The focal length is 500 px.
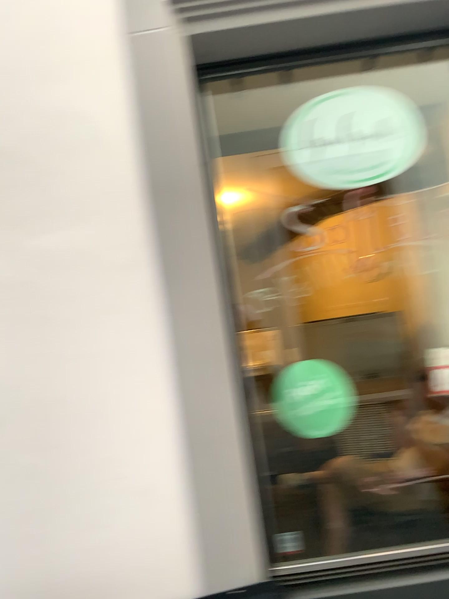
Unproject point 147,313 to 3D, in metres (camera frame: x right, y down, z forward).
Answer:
(-0.23, 0.06, 1.51)

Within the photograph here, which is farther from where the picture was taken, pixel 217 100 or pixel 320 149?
pixel 217 100

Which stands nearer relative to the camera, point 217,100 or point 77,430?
point 77,430

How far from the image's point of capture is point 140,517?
147 cm

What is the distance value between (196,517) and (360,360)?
2475 millimetres

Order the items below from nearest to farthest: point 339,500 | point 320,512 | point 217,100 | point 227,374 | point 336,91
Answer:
point 227,374 → point 336,91 → point 217,100 → point 339,500 → point 320,512

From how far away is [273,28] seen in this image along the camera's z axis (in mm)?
1623

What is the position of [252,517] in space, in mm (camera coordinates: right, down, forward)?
(97, 746, 1660)

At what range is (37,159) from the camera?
1551mm

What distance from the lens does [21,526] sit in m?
1.48

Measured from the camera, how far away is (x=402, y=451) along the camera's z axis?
122 inches

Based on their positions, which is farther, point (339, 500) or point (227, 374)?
point (339, 500)

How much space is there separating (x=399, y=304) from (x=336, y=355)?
914 millimetres

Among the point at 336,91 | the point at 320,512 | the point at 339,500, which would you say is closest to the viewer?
the point at 336,91

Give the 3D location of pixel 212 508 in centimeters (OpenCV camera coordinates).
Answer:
(-3, 62, 145)

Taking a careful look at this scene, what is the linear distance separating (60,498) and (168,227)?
869 mm

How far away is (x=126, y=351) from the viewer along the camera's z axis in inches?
59.2

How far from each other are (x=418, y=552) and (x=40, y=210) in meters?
1.68

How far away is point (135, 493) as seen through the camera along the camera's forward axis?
58.1 inches

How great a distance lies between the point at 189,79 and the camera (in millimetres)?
1695

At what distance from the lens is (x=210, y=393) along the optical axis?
1483 mm

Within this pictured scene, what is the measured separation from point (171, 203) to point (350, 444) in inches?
109

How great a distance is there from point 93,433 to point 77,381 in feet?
0.53
